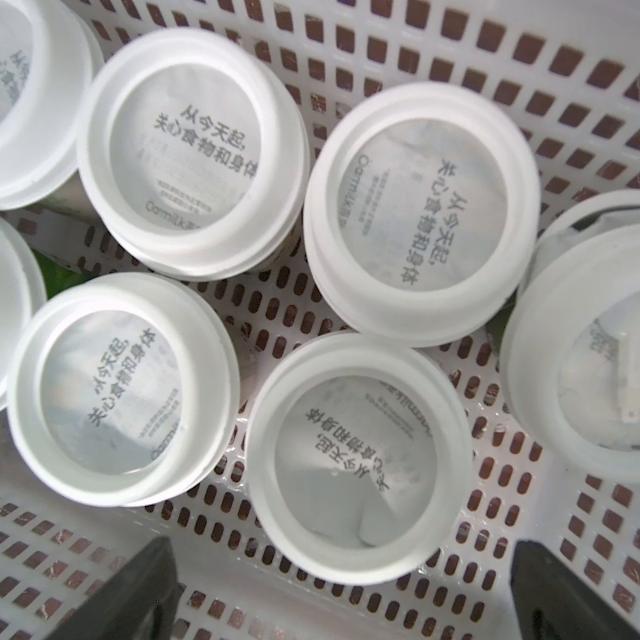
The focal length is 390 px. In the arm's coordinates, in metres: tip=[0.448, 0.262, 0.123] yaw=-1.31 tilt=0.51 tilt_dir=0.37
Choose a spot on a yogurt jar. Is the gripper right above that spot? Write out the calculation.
Yogurt jar: pixel (194, 154)
Spot straight below the gripper: (349, 515)
Gap right in the image ≈ -0.050 m
Gap up in the image ≈ 0.108 m
Image right, in the arm's axes = (cos(yaw), sin(yaw)) = (cos(-1.31), sin(-1.31)) = (0.258, -0.966)
Image up, in the arm's axes = (-sin(yaw), cos(yaw)) = (0.966, 0.258)
Move = gap right × image right + gap up × image up = -0.050 × (0.258, -0.966) + 0.108 × (0.966, 0.258) = (0.091, 0.076) m
Goal = tip + move = (0.448, 0.262) + (0.091, 0.076) = (0.539, 0.338) m
Distance to move = √(0.091² + 0.076²) = 0.119 m
Lined up (within 0.02 m)? 0.119 ≥ 0.02, so no
